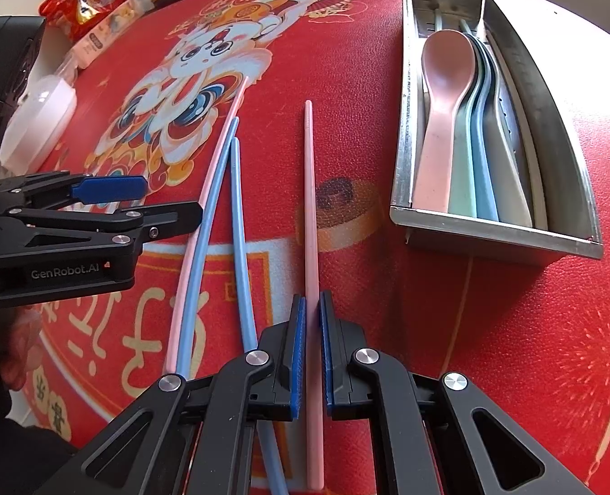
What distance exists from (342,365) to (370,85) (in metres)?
0.177

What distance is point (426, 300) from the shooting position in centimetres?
11.7

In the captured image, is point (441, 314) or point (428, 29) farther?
point (428, 29)

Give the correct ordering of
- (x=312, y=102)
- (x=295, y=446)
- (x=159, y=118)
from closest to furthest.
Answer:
(x=295, y=446) < (x=312, y=102) < (x=159, y=118)

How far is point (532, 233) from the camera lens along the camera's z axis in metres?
0.076

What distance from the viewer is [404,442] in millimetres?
47

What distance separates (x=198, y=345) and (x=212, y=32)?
0.364m

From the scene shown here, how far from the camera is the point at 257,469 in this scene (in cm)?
10.6

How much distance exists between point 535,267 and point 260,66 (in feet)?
0.828

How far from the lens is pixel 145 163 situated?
20.0 centimetres

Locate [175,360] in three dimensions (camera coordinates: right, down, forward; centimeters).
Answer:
(-7.0, 6.1, 13.1)

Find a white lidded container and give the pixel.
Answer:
(40, 114)

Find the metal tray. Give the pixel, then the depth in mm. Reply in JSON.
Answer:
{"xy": [497, 231], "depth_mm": 80}

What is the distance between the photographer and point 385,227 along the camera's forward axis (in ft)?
0.436

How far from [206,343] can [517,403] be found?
161mm

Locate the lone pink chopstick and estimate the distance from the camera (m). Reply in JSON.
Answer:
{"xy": [310, 208], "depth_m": 0.143}

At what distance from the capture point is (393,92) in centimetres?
16.1

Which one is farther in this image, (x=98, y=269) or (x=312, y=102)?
(x=312, y=102)

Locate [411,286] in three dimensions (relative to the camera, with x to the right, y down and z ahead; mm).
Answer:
(48, 18, 121)

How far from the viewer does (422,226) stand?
0.088m
